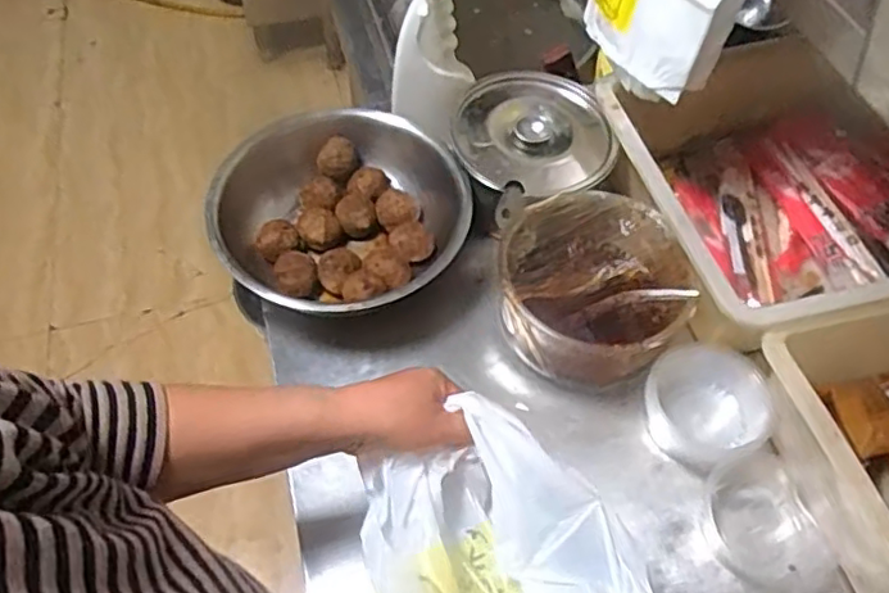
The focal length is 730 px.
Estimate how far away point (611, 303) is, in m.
0.659
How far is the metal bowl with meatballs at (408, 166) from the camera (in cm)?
77.4
